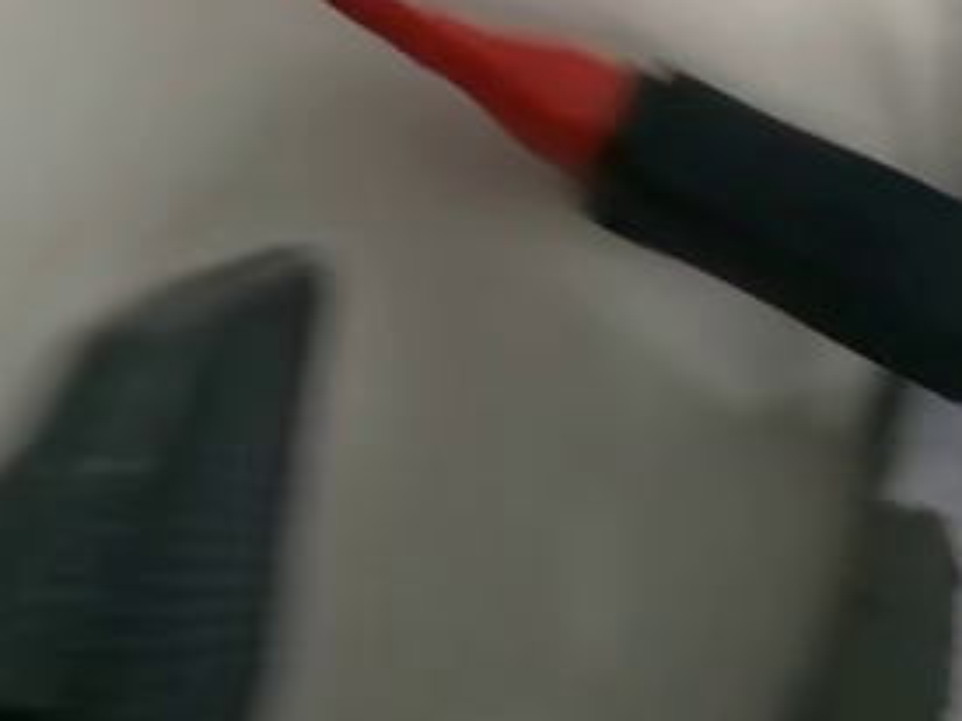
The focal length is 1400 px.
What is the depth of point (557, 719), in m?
0.11
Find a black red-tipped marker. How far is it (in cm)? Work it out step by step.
Position in the image: (809, 243)
Endpoints: (723, 282), (796, 127)
Size in pixels = √((796 − 723)² + (282 − 127)²) = 171 px
Real size ≈ 1.5 cm
Distance from the camera = focal length × real size / size in pixels = 1400 × 1.5 / 171 = 12.3 cm
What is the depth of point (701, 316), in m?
0.12
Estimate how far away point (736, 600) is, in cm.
11.8
